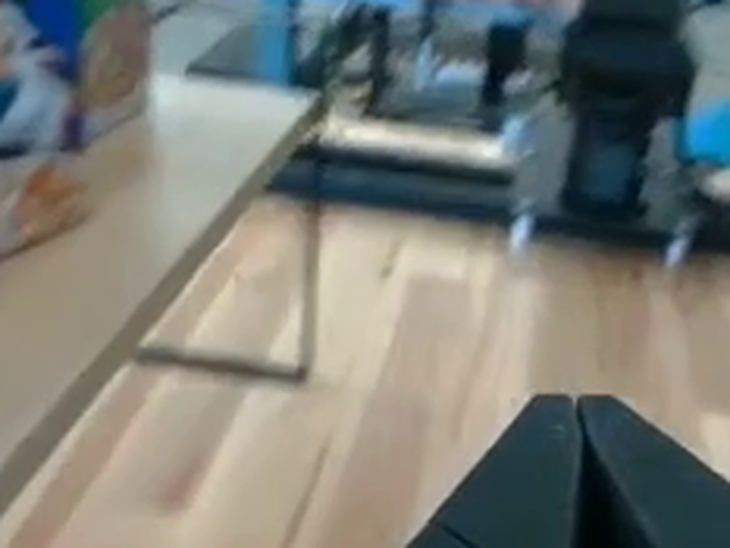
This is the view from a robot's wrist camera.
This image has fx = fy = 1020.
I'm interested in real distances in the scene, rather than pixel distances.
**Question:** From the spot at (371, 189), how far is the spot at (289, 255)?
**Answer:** roughly 0.105 m

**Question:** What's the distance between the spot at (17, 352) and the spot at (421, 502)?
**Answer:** roughly 0.228 m

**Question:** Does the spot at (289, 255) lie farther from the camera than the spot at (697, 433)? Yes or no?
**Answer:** yes

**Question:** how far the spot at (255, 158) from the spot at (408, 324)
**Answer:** roughly 0.221 m

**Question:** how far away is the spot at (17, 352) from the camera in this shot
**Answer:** roughly 0.253 m

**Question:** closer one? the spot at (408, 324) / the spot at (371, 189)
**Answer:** the spot at (408, 324)

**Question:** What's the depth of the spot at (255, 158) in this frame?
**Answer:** roughly 0.380 m

